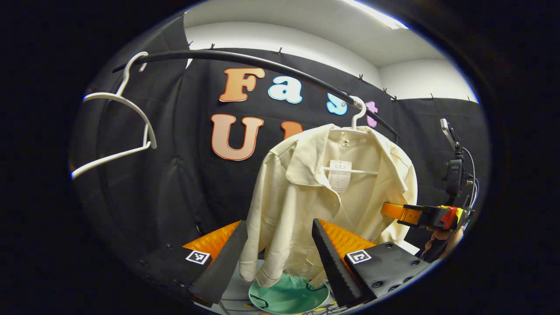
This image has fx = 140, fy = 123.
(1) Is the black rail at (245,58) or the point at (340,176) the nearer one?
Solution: the black rail
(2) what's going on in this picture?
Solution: a cream shirt hangs on a rail in front of a black curtain with colourful letters on it, with gripper jaws reaching in from below.
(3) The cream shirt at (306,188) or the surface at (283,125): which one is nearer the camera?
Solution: the cream shirt at (306,188)
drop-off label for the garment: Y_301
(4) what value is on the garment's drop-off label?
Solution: Y_301
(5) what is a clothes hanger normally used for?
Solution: it's used for hanging up clothes so they don't get creased.
